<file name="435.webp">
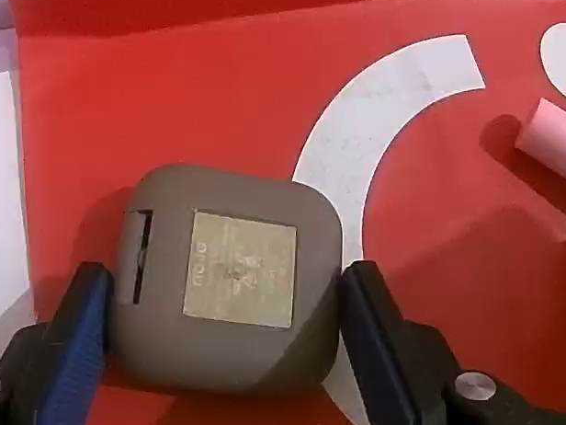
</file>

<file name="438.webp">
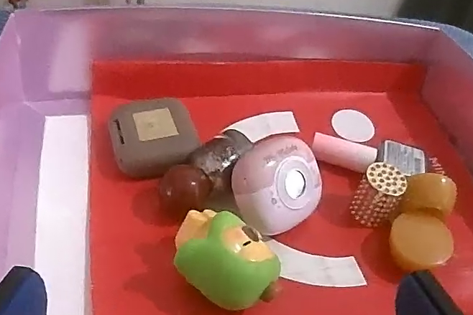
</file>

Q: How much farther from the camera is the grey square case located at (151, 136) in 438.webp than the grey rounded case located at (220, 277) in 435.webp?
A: 134 millimetres
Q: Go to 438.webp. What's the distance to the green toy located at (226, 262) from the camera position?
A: 173 millimetres
